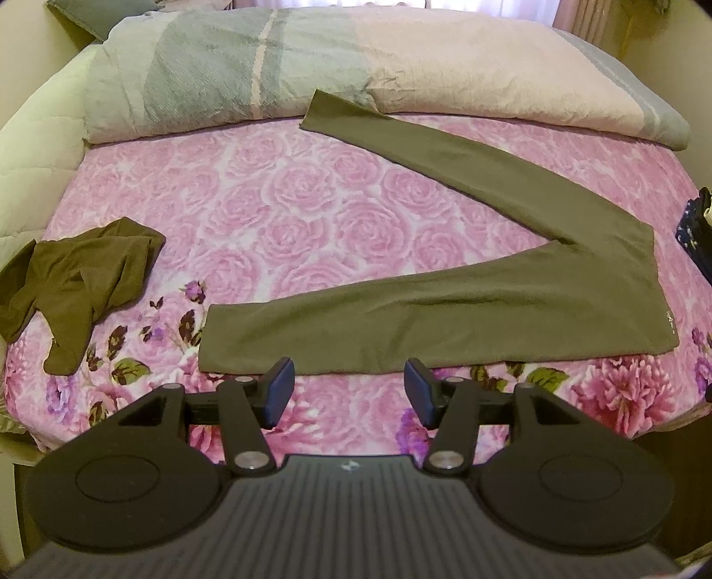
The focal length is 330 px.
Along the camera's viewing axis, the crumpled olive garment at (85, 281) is 0.461 metres out.
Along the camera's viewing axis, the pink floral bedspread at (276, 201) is 0.579 metres out.
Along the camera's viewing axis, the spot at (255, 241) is 0.538 metres out.
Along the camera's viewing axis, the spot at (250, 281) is 0.502 metres out.
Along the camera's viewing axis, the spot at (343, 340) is 0.449 metres out.
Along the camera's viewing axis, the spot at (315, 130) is 0.669 metres out.
